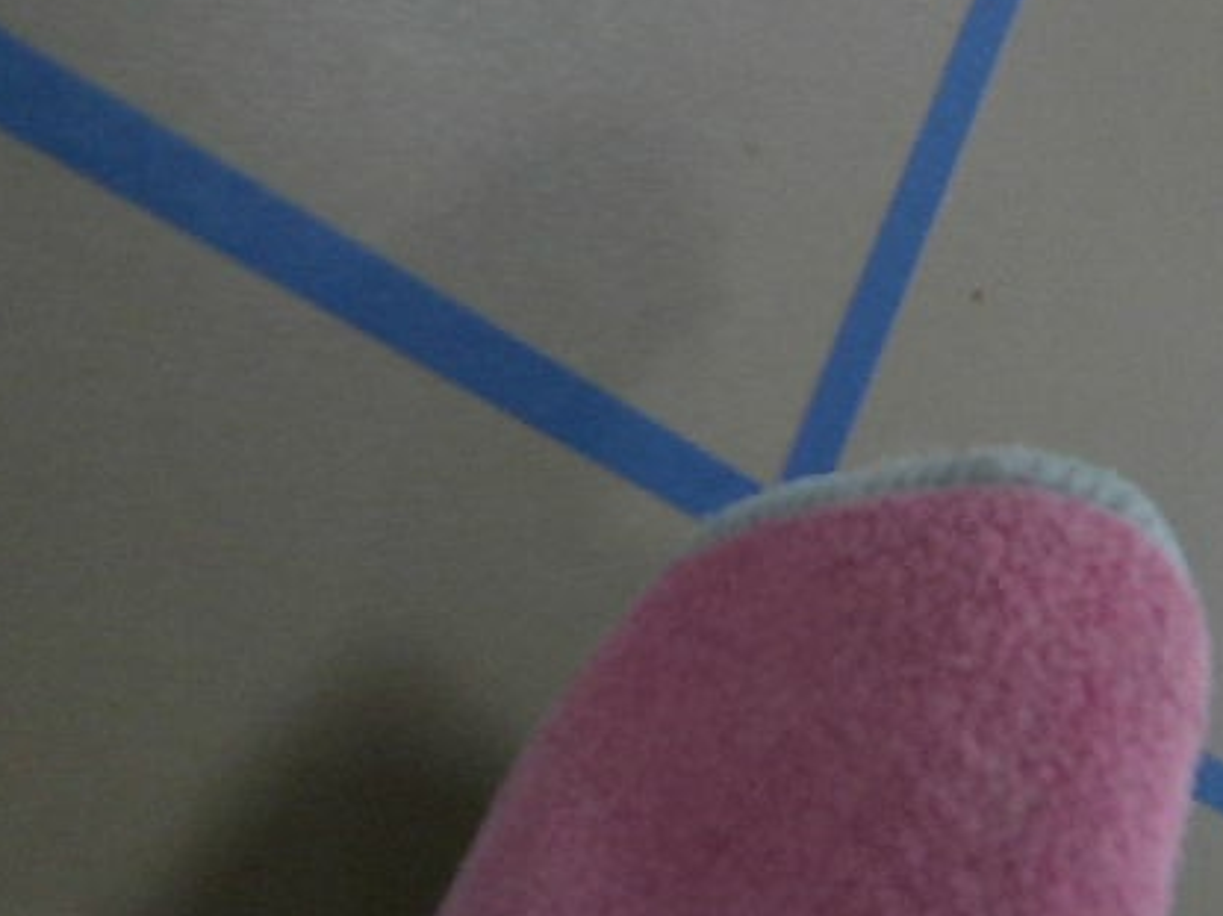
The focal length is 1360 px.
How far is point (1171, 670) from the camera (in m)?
0.15
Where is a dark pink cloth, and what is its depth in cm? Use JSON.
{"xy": [829, 858], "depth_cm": 13.3}
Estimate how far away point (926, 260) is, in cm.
23.6
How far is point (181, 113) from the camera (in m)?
0.16
